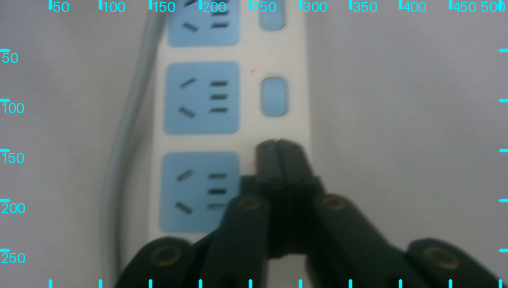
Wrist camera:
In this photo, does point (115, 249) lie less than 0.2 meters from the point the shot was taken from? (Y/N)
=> Y
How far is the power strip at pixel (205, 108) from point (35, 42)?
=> The actual distance between the power strip at pixel (205, 108) and point (35, 42) is close to 0.130 meters.
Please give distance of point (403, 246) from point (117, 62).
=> Going straight from point (403, 246) to point (117, 62) covers 0.190 meters.
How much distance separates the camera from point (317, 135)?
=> Point (317, 135) sits 0.144 meters from the camera.
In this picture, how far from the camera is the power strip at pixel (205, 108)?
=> The camera depth at the power strip at pixel (205, 108) is 0.118 meters.
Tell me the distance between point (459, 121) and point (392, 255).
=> The direct distance between point (459, 121) and point (392, 255) works out to 0.127 meters.
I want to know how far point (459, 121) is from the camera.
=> The camera sees point (459, 121) at a depth of 0.142 meters.
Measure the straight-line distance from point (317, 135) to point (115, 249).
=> From point (317, 135) to point (115, 249) it is 0.124 meters.
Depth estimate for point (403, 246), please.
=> In camera coordinates, point (403, 246) has a depth of 0.133 meters.
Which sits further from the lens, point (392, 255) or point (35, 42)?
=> Given point (35, 42) and point (392, 255), the farther one from the lens is point (35, 42).
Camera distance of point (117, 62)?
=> The estimated depth of point (117, 62) from the camera is 0.156 meters.
